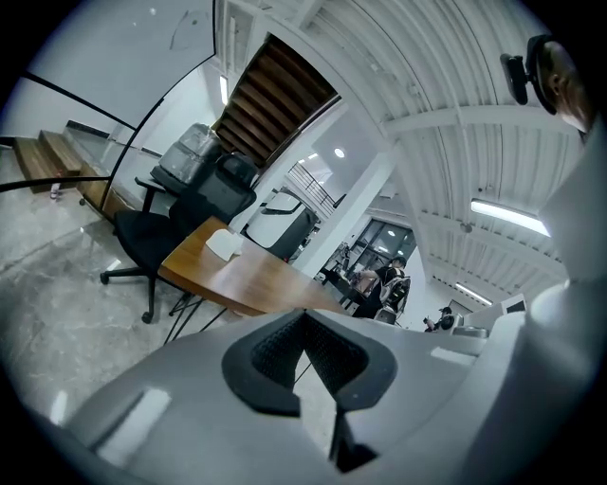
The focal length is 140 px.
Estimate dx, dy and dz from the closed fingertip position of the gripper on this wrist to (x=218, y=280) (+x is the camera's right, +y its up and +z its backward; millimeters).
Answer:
(-228, -51, -226)

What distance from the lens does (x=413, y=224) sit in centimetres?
275.5

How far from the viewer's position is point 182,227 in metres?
0.913

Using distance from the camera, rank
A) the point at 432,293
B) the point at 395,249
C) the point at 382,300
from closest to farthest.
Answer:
1. the point at 382,300
2. the point at 432,293
3. the point at 395,249

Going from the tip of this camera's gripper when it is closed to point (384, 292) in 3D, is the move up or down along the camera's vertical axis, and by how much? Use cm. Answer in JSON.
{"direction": "down", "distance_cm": 54.2}

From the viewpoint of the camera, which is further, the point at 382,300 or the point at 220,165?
the point at 382,300

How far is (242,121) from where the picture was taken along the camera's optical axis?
2.121 m

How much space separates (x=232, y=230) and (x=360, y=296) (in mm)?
1721

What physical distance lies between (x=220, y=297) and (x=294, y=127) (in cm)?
276.1

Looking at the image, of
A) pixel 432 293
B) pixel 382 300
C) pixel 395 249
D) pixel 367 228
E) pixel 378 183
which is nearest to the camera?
pixel 382 300

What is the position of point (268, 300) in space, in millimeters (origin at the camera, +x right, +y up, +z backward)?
(-109, -192, -432)

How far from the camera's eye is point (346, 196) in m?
1.818

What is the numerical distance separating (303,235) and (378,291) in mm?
1236

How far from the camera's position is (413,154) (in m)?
1.687

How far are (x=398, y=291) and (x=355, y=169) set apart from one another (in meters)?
5.728

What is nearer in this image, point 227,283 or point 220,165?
point 227,283

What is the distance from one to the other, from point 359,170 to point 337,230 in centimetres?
525.5

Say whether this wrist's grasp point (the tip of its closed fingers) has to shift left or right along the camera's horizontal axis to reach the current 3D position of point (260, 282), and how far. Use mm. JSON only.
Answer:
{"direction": "left", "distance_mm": 164}

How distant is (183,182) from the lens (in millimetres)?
1674

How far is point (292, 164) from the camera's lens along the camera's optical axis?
1.439m

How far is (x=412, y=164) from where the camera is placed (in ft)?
6.097

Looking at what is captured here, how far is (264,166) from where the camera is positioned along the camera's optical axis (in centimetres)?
294.2

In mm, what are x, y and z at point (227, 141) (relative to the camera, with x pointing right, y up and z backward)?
(-1656, 2186, -2546)

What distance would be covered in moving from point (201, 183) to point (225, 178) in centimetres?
19.3

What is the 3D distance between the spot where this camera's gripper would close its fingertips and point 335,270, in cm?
205.2

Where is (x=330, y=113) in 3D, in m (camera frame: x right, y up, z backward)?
(0.348, 1.617, -1.430)

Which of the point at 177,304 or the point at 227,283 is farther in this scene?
the point at 177,304
